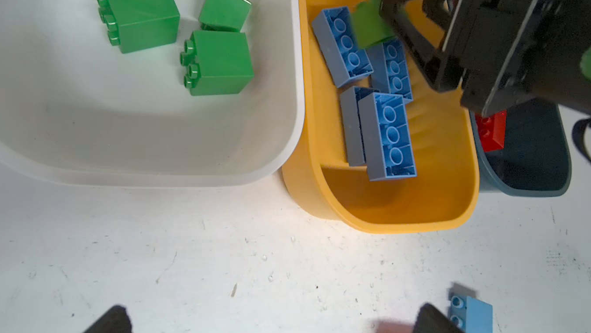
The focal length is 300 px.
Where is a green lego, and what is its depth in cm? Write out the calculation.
Location: (138, 11)
Edges: (100, 18), (174, 2)
Size in pixels = sqrt((174 - 100)^2 + (18 - 2)^2) = 76 px
Actual size: about 4.5 cm
Depth = focal length * actual size / size in pixels = 300 * 4.5 / 76 = 17.8 cm
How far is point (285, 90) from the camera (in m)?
0.194
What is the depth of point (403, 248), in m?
0.278
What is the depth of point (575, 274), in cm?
39.4
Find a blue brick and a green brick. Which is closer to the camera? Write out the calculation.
Blue brick: pixel (346, 60), depth: about 26.6 cm
Green brick: pixel (223, 15), depth: about 22.3 cm
Compare the depths: 22.3 < 26.6
Answer: green brick
